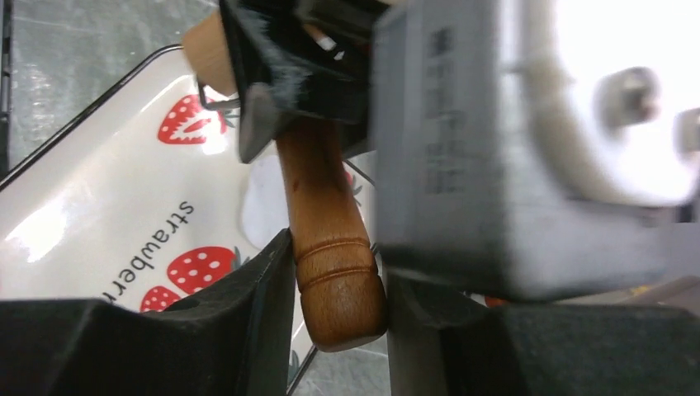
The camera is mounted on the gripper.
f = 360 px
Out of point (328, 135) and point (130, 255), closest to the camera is point (328, 135).
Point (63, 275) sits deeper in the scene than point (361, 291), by 0.151 m.
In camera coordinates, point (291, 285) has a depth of 0.098 m.
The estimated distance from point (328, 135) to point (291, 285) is 0.071 m.
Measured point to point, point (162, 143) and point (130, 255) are 0.096 m apart.
